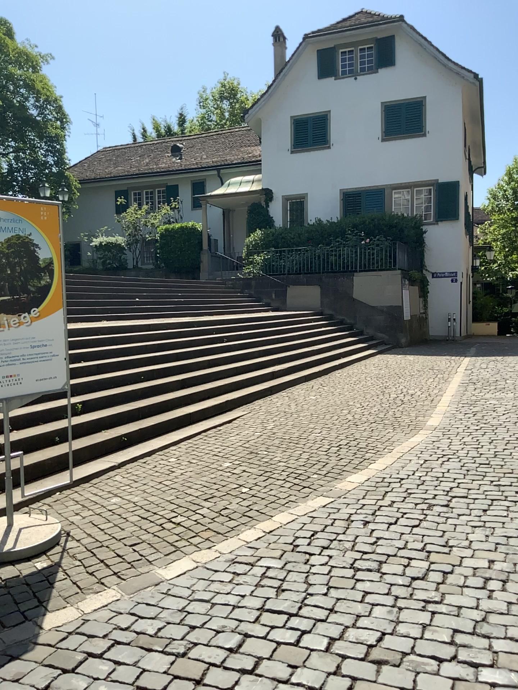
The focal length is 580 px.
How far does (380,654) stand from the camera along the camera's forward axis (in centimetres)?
253

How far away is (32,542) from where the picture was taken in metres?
3.68

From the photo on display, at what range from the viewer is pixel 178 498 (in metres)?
4.45

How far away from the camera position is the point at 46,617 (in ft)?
9.72

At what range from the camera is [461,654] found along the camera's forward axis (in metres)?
2.49

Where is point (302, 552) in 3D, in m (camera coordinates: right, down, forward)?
(0.26, 1.31, 3.60)

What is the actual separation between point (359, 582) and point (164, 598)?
1065mm

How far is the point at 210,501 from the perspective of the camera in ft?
14.5

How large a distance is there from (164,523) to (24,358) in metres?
1.50

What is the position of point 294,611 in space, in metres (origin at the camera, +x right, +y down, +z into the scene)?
(0.17, 1.35, 2.89)

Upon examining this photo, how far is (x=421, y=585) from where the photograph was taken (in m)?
3.10

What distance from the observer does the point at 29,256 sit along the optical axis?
12.7 feet

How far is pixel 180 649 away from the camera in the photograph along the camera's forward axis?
261 cm

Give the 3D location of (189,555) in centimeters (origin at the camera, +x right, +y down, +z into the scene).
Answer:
(-45, 135, 366)
